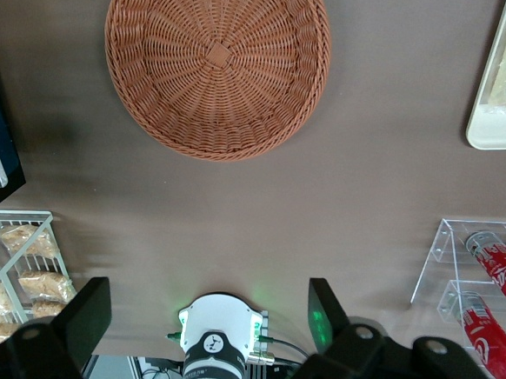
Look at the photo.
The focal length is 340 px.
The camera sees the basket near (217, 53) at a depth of 471 millimeters.
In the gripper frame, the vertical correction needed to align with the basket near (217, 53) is 169 millimeters up.
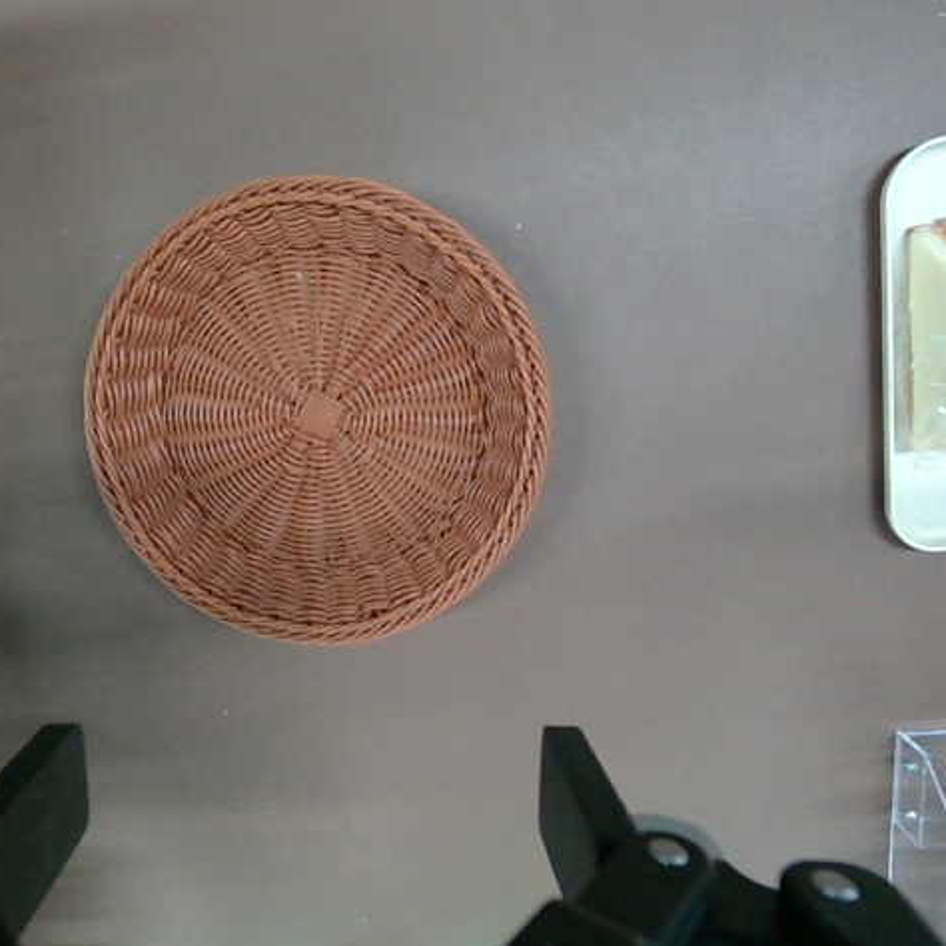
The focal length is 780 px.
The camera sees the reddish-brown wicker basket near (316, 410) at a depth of 518 millimeters.
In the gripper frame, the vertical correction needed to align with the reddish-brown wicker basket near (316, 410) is 45 millimeters up.
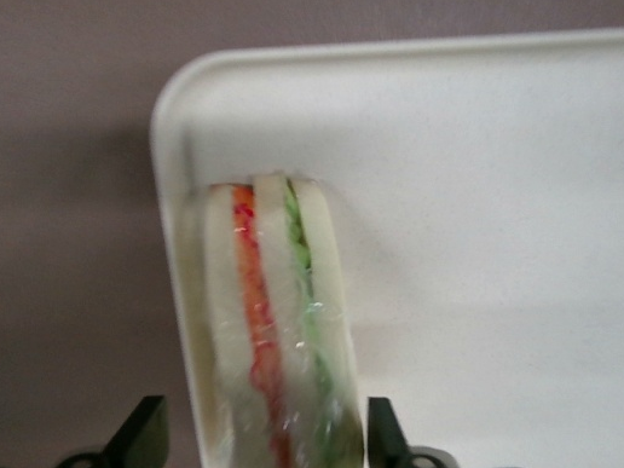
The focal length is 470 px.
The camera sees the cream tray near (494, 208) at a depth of 201 millimeters.
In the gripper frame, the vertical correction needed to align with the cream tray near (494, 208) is 68 millimeters up.
